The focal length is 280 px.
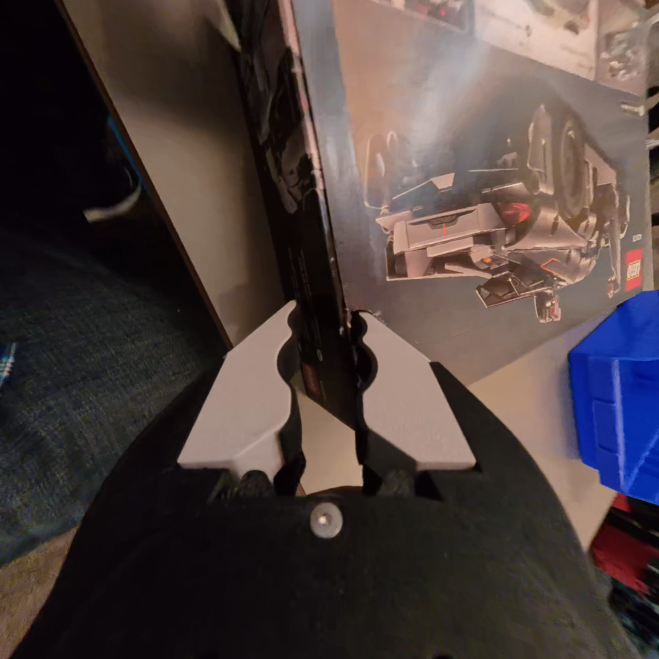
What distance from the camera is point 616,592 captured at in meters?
2.63

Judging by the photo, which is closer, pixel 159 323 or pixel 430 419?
pixel 430 419

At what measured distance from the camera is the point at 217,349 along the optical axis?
21.0 centimetres

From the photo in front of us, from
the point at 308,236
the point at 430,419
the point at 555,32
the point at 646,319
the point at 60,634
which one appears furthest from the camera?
the point at 646,319

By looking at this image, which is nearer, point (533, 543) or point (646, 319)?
point (533, 543)

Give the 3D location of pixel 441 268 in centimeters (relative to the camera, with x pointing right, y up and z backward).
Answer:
(6.1, 3.3, -15.0)

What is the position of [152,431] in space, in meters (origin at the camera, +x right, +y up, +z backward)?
(-0.044, -0.025, -0.069)

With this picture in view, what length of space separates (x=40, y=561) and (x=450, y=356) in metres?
1.06

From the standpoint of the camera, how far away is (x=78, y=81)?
168 mm

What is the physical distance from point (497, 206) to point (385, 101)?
9.5 cm

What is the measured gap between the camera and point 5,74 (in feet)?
0.48

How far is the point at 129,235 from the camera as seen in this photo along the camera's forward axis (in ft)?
0.69

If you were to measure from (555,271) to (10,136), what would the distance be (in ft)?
1.19

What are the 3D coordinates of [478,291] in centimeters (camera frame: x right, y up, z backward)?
(9.0, 2.3, -16.6)

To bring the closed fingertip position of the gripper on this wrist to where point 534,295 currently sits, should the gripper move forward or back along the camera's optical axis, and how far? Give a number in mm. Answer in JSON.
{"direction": "forward", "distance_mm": 44}

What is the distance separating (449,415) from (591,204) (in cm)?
27.6

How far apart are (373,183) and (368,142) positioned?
0.02 metres

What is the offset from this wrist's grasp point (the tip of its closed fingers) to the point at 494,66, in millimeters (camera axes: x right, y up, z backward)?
(95, 137, -7)

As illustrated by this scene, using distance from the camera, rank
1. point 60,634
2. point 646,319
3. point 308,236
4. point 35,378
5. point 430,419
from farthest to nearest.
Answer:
point 646,319
point 35,378
point 308,236
point 430,419
point 60,634

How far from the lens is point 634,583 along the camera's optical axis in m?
2.13

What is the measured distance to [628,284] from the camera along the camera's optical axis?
0.928 feet

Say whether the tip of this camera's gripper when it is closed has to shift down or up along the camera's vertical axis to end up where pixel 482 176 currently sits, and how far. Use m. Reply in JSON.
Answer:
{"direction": "up", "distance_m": 0.074}

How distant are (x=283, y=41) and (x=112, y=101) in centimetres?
9.0

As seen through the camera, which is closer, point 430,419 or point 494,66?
point 430,419

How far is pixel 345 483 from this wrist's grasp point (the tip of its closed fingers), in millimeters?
147

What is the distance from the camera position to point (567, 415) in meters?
0.39

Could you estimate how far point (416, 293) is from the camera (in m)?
0.14
